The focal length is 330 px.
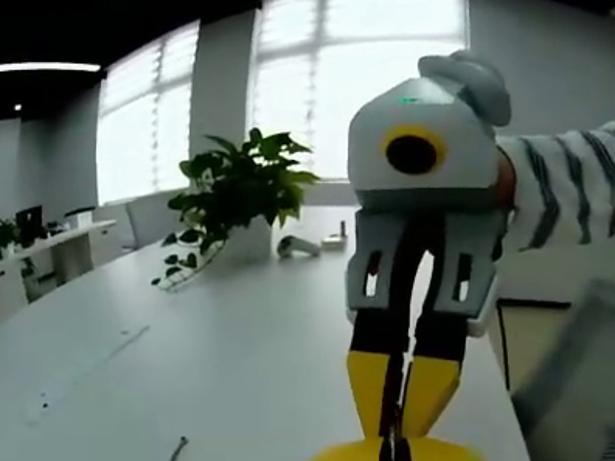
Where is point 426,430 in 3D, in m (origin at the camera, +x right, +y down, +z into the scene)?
(0.047, 0.084, 0.114)

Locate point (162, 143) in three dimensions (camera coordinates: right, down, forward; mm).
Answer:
(-1606, -984, 3273)

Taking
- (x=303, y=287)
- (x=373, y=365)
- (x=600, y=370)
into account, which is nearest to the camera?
(x=373, y=365)

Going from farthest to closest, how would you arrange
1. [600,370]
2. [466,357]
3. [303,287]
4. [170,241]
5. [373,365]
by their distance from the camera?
[170,241], [303,287], [466,357], [600,370], [373,365]

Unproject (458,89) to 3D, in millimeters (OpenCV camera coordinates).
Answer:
(66, -71, 136)

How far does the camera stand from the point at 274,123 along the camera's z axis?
2705mm

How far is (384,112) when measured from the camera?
137 millimetres

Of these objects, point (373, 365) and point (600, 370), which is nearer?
point (373, 365)

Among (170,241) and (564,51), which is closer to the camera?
(170,241)

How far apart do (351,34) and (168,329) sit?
8.540ft

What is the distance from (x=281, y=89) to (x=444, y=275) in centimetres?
278.6

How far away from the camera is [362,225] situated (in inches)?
7.26

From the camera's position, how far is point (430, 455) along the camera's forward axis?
0.078 meters

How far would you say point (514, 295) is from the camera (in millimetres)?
2091

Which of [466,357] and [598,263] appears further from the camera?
[598,263]

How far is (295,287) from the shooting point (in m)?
0.677

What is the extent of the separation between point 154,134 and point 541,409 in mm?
3865

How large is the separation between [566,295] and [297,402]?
99.45 inches

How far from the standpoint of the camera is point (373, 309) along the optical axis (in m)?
0.153

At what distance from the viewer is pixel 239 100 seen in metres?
2.710

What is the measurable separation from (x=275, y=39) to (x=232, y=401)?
9.673 feet

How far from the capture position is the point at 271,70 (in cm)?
264.0

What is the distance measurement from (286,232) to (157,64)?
323.1cm
